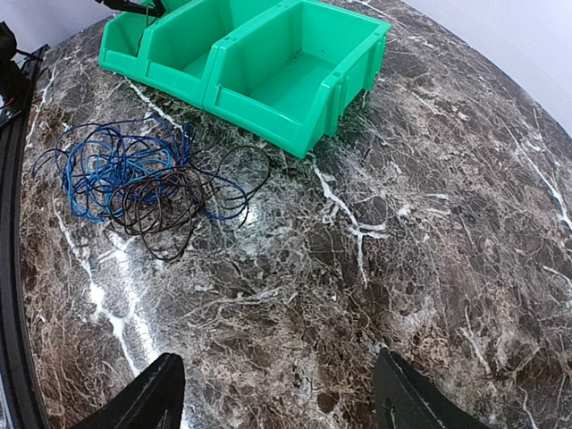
Distance from the end of the fingers to the green three-compartment bin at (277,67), please. [cm] Reply in plain English.
=> 33.9 centimeters in a straight line.
